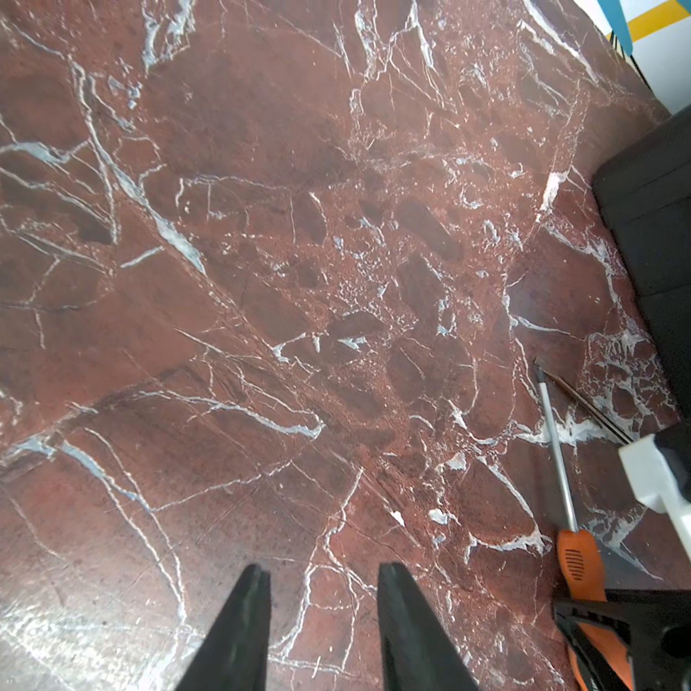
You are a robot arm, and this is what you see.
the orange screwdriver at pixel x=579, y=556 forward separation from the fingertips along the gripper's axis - 10.2 cm
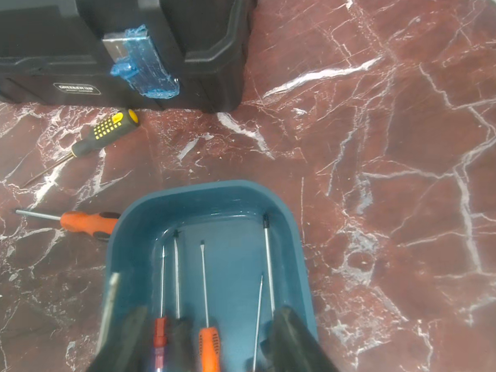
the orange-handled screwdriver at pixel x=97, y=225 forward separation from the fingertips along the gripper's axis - 17.8 cm
